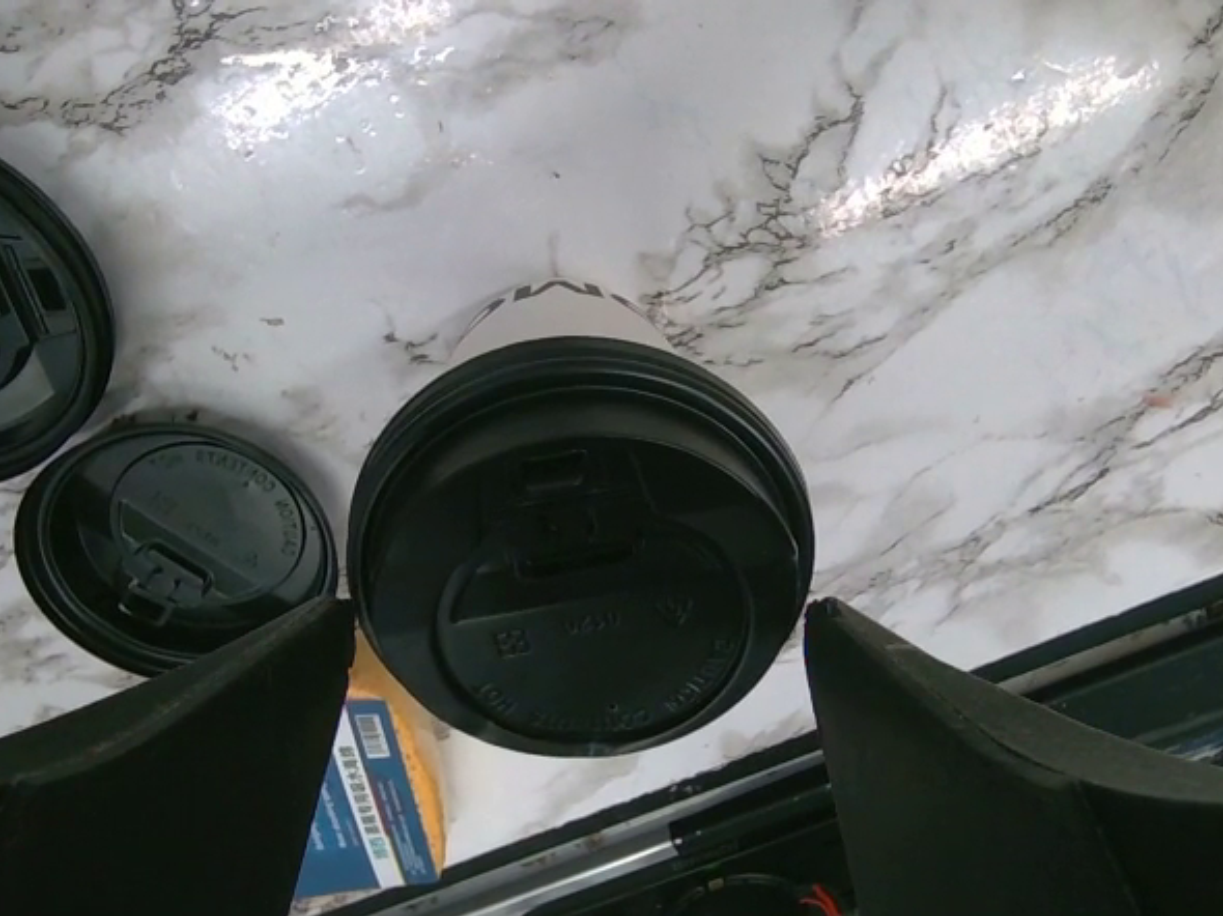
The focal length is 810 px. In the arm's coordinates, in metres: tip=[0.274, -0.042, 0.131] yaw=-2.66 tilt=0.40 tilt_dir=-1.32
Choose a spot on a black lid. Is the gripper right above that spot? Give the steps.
Black lid: pixel (164, 537)
Where the gripper would land: (576, 609)
Error right in the image ≈ -0.127 m
Error up in the image ≈ -0.043 m (measured in the arm's xy plane; from this camera angle, the point appears above the landing spot)
Image right, in the arm's axes = (cos(yaw), sin(yaw)) = (cos(-2.66), sin(-2.66)) = (-0.886, -0.463)
Image up, in the arm's axes = (-sin(yaw), cos(yaw)) = (0.463, -0.886)
Move = error right × image right + error up × image up = -0.127 × (-0.886, -0.463) + (-0.043) × (0.463, -0.886) = (0.093, 0.097) m
Target = tip + move = (0.274, -0.042) + (0.093, 0.097) = (0.367, 0.055) m
Distance to move = √(0.093² + 0.097²) = 0.134 m
Lined up (within 0.02 m)? 0.134 ≥ 0.02, so no
